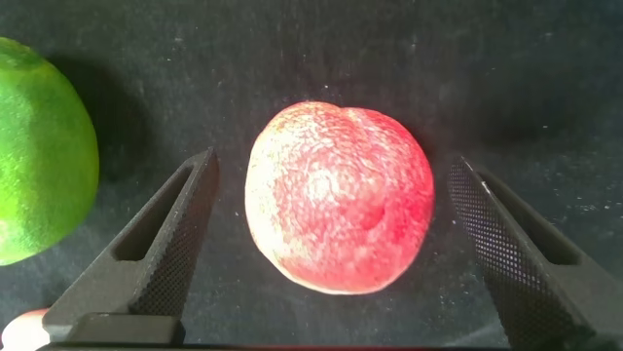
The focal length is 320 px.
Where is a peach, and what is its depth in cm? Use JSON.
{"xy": [338, 198], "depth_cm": 7.8}
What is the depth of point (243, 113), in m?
0.136
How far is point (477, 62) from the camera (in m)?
0.122
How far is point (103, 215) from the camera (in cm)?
16.0
